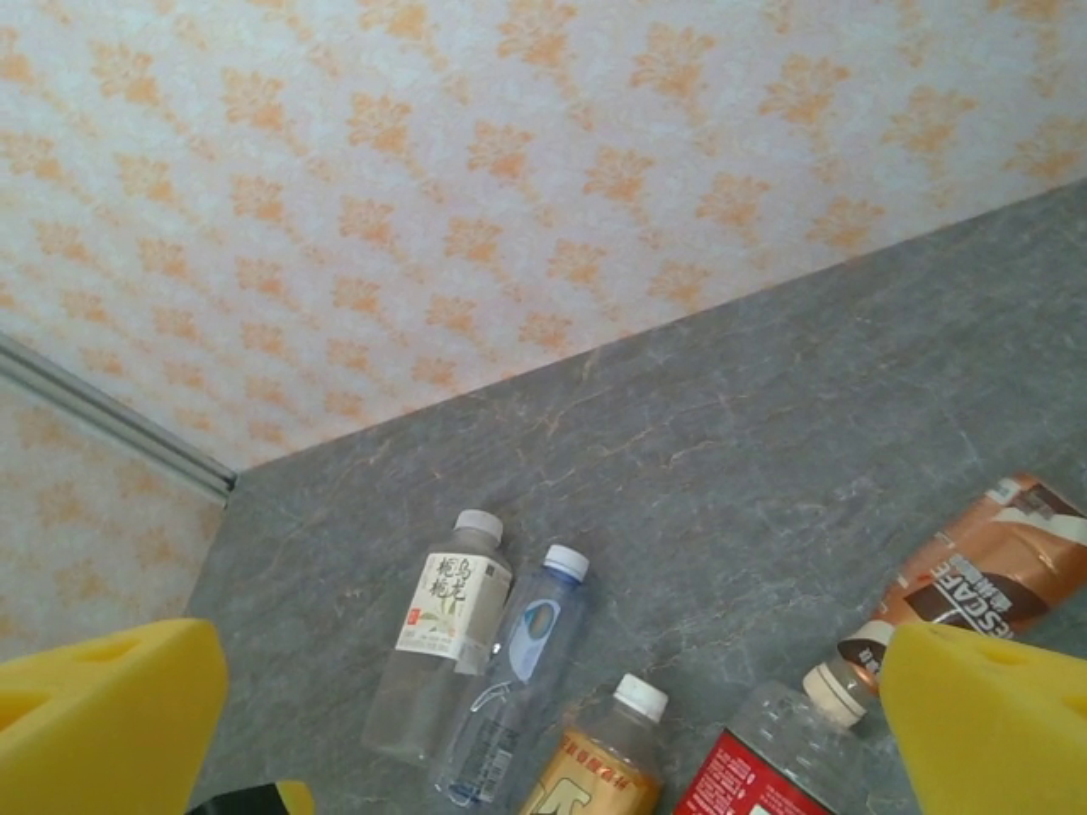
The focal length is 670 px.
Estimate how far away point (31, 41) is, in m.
0.481
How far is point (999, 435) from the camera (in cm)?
41.4
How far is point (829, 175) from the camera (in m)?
0.505
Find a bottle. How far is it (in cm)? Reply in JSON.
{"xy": [454, 612], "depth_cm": 50.2}
